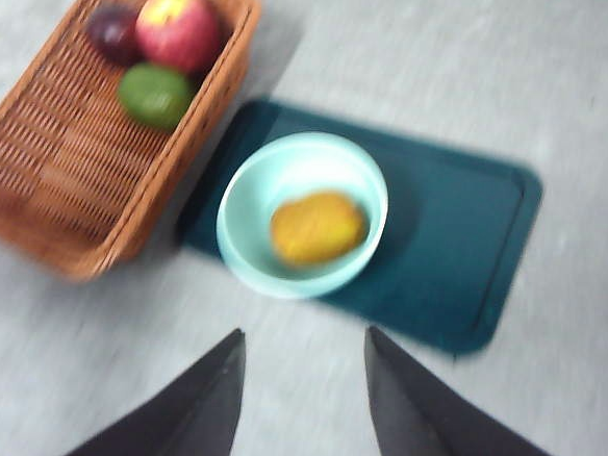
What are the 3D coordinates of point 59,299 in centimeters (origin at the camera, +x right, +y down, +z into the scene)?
(-21.3, 6.2, 41.2)

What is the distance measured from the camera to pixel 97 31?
0.433 meters

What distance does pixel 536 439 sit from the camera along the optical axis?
301 mm

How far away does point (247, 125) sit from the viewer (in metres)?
0.436

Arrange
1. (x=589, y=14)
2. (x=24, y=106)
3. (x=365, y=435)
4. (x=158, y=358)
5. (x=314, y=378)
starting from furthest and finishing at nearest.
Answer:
(x=24, y=106) → (x=589, y=14) → (x=158, y=358) → (x=314, y=378) → (x=365, y=435)

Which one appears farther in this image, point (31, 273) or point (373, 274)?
point (31, 273)

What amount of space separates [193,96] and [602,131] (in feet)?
1.097

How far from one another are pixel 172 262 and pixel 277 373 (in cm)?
13.3

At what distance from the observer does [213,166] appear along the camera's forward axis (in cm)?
42.6

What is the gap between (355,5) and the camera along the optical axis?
0.466 metres

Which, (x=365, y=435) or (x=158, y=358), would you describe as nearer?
(x=365, y=435)

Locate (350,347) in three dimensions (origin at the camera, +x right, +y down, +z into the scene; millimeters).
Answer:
(34, 88, 346)

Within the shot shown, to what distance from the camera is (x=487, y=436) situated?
0.073m

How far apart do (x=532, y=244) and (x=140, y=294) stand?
1.030ft

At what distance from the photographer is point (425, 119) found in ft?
1.323

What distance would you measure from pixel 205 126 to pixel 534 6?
313mm

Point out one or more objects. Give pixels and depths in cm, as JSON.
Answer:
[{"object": "yellowish fruit", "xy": [156, 96], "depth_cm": 39.9}]

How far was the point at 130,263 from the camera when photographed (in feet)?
1.345
